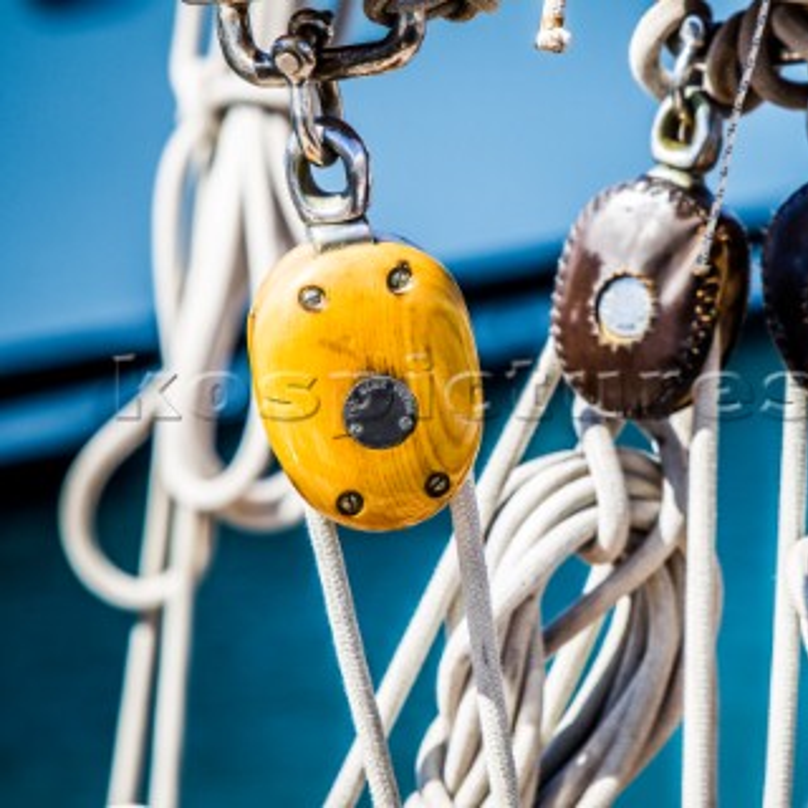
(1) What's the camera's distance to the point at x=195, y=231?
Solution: 7.9 ft
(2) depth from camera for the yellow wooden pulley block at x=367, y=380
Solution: 5.3 ft
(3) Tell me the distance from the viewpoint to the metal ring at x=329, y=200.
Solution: 5.3 ft
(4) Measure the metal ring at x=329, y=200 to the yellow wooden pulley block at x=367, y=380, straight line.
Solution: 0.3 ft
